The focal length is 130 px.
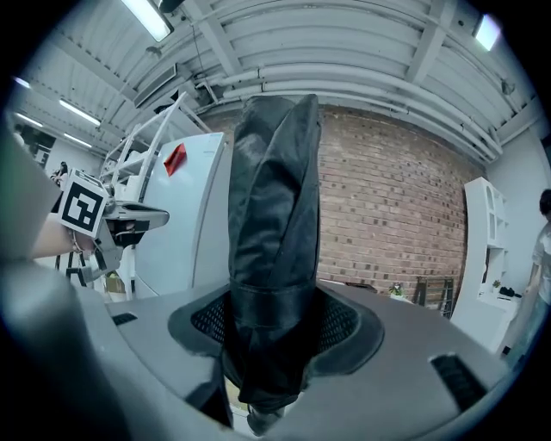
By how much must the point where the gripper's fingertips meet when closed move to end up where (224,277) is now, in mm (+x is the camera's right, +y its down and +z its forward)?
(-318, 321, 653)

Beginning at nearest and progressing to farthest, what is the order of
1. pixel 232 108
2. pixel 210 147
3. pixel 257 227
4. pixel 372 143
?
pixel 257 227 < pixel 210 147 < pixel 372 143 < pixel 232 108

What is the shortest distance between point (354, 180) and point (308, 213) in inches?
42.59

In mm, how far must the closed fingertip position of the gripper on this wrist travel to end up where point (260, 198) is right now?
78

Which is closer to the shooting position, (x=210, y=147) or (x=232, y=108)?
(x=210, y=147)

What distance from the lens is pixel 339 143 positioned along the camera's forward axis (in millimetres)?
971

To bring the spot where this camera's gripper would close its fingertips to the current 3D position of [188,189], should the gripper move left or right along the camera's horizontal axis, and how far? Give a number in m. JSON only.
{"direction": "left", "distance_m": 0.364}

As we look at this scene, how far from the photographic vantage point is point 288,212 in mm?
63

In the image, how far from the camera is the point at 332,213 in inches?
36.41

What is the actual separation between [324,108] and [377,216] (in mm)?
1153

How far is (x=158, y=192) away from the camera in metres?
0.541

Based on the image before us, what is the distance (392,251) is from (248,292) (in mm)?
1173

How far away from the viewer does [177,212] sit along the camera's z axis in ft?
1.613

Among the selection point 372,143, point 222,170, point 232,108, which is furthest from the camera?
point 232,108

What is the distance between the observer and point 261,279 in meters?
0.062

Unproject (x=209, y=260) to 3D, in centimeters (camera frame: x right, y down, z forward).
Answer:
(-32.7, 20.7, 59.4)

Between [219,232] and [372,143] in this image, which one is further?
[372,143]

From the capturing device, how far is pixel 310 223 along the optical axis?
0.069 meters

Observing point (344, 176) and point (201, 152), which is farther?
point (344, 176)

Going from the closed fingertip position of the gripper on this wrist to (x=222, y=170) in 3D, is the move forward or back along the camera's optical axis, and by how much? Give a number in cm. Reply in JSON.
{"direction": "forward", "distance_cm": 46.8}

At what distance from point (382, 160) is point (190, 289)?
1566 millimetres

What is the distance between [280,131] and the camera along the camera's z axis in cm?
5.7

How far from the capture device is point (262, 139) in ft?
0.200

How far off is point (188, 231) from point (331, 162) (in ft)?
3.552

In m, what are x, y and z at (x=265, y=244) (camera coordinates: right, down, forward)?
(-0.005, 0.012, 0.061)

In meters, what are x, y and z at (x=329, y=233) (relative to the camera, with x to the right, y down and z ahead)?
(0.396, 0.108, 0.912)

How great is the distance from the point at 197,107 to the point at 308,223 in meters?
2.160
